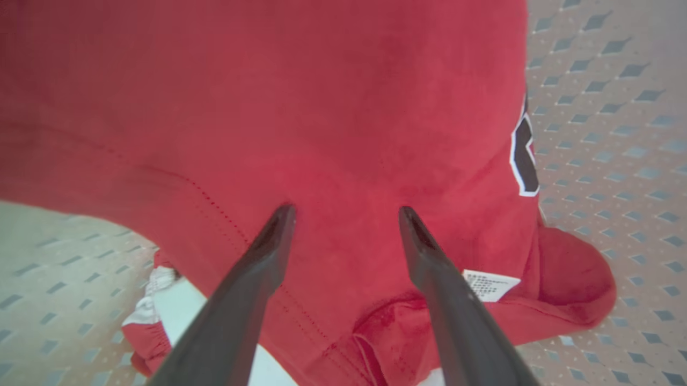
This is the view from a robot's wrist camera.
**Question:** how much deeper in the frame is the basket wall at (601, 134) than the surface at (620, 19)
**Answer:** ~30 mm.

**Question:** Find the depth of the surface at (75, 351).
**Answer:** ~111 mm.

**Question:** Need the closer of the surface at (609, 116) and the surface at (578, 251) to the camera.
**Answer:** The surface at (609, 116).

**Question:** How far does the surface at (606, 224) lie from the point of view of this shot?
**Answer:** ~136 mm.

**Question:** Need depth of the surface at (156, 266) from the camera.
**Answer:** ~145 mm.

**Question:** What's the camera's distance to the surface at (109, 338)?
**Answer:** ~130 mm.

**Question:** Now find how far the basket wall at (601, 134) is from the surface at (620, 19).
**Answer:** ~51 mm.

